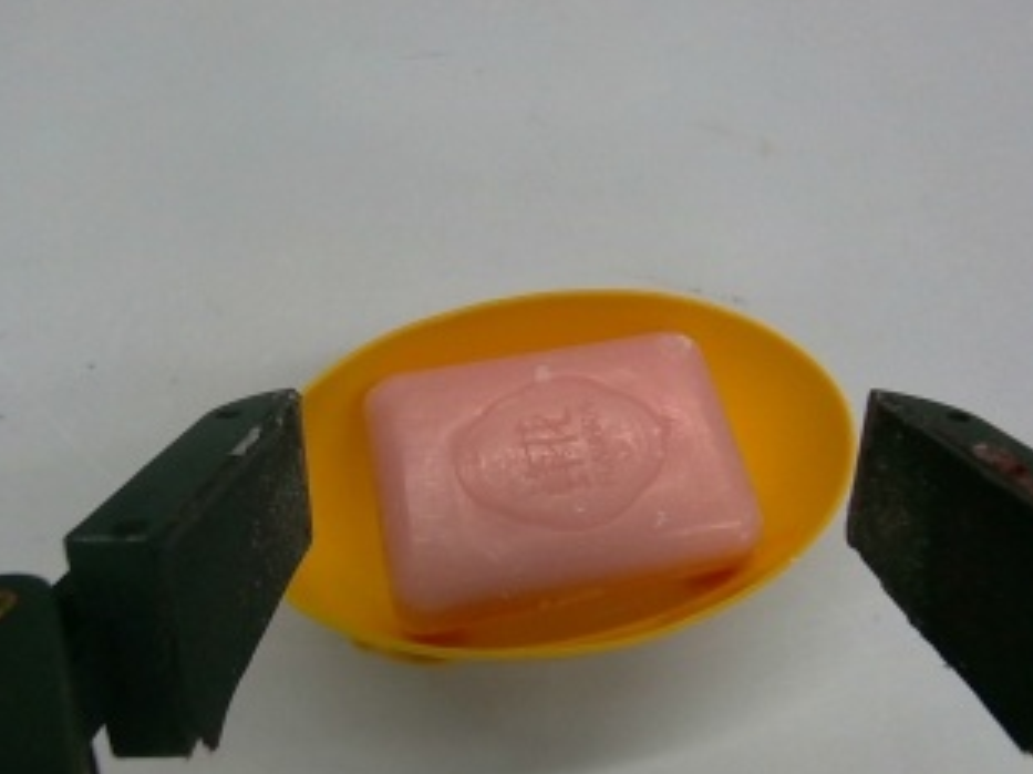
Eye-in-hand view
[INFO] the pink soap bar at <563, 480> longest dimension: 7.4 cm
[INFO] the oval orange dish at <782, 400> camera range: 16.4 cm
[INFO] width of the pink soap bar at <563, 480>: 5.1 cm
